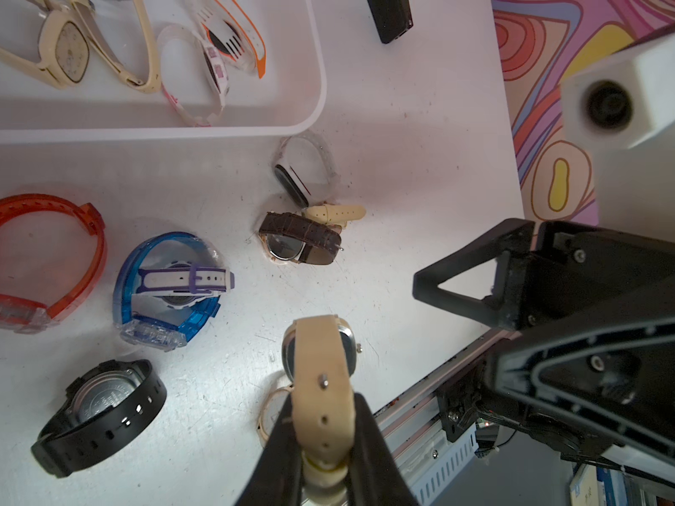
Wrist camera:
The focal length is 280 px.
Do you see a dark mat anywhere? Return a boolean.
false

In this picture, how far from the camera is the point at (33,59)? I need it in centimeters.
16.8 cm, roughly.

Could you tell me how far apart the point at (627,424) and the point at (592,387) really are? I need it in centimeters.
Looks like 1.3 cm.

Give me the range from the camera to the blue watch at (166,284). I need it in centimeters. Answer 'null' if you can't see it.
Around 17.4 cm.

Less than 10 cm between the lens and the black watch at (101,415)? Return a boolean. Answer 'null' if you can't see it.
false

